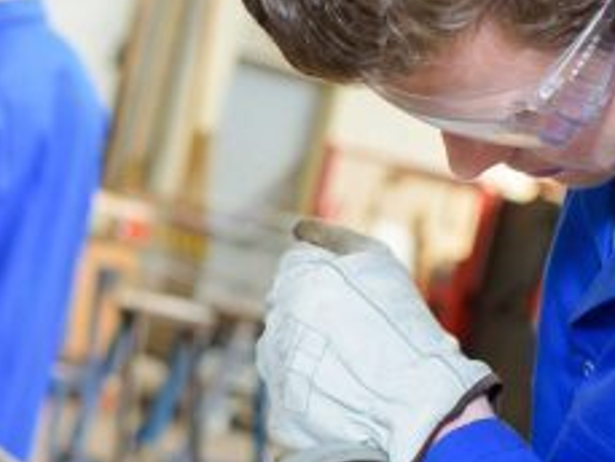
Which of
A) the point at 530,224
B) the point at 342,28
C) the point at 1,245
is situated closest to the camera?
the point at 342,28

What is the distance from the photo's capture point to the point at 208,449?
6.48 m

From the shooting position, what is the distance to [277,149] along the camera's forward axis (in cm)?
868

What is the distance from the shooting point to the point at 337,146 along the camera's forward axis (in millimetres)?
7756

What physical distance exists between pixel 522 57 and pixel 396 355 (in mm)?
191

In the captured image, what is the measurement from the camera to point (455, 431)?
33.2 inches

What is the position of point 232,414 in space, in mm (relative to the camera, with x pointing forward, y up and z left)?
(7015, -904, 371)

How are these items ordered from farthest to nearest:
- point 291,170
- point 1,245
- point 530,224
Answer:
point 291,170
point 530,224
point 1,245

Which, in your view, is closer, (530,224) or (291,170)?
(530,224)

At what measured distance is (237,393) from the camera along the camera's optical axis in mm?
6892

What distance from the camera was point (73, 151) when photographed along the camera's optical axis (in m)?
2.11

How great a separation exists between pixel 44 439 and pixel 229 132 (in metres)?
3.22

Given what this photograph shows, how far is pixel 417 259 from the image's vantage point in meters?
7.45

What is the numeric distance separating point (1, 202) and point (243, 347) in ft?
12.2

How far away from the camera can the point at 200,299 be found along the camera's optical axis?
7151 millimetres

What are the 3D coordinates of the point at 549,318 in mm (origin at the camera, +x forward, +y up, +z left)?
(1111, -67, -185)

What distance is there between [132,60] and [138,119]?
341 mm

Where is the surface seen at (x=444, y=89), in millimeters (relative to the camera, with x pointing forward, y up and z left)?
(851, 83, -81)

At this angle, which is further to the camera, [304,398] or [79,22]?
[79,22]

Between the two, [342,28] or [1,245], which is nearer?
[342,28]

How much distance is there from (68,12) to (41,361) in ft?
17.5

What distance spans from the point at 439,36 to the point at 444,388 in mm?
207

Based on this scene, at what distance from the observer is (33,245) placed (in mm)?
2055
